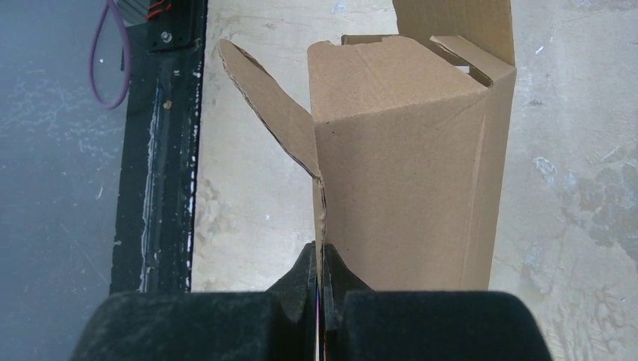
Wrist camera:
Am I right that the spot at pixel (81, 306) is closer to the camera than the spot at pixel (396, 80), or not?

no

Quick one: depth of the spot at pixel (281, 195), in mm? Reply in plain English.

Its depth is about 363 mm.

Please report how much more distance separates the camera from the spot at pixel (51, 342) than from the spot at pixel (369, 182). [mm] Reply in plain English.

276 mm more distance.

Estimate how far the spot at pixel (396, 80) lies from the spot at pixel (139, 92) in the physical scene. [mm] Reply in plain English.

It comes to 414 mm.

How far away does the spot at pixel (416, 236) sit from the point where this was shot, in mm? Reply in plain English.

Depth: 160 mm.

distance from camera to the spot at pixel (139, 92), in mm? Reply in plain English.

That's 435 mm.

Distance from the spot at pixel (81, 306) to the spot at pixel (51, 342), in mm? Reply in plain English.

Straight line: 65 mm.

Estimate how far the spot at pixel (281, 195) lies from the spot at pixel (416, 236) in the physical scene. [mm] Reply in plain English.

roughly 224 mm

